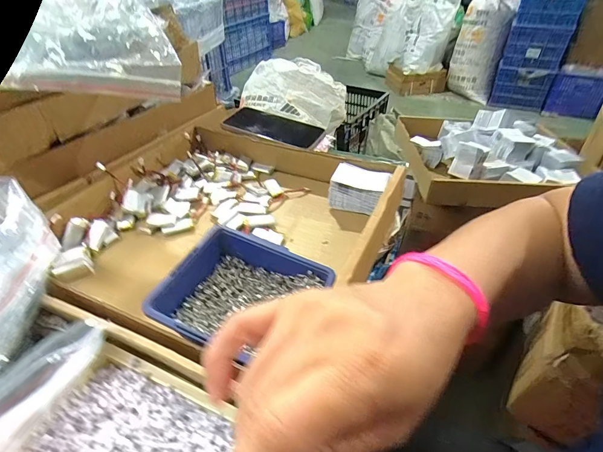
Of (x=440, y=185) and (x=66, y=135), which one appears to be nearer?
(x=66, y=135)

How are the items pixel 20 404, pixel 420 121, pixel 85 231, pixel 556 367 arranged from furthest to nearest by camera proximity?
pixel 420 121, pixel 556 367, pixel 85 231, pixel 20 404

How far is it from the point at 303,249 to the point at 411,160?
1.561 ft

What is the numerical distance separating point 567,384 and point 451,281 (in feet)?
1.774

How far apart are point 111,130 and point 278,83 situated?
2.715 feet

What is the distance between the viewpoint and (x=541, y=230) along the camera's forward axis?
246mm

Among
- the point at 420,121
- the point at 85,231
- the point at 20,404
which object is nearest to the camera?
the point at 20,404

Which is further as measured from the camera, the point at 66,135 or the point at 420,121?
the point at 420,121

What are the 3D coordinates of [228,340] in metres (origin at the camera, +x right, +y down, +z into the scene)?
(-0.032, 0.051, 0.157)

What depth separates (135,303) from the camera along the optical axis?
380mm

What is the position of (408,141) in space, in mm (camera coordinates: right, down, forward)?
(256, -203, 844)

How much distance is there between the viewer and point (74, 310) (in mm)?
314

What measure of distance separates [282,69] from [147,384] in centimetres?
117.8

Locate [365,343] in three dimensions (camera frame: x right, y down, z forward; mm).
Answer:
(23, 42, 127)

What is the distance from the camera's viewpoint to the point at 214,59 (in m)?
1.672

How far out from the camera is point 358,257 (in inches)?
14.01

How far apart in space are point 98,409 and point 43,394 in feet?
0.133

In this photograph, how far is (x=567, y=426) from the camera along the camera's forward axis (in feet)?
1.914

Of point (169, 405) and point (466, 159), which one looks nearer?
point (169, 405)

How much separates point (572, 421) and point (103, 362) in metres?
0.688

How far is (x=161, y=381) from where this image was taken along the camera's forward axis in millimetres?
291

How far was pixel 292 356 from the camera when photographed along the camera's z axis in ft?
0.438

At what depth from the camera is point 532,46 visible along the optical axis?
2300 mm
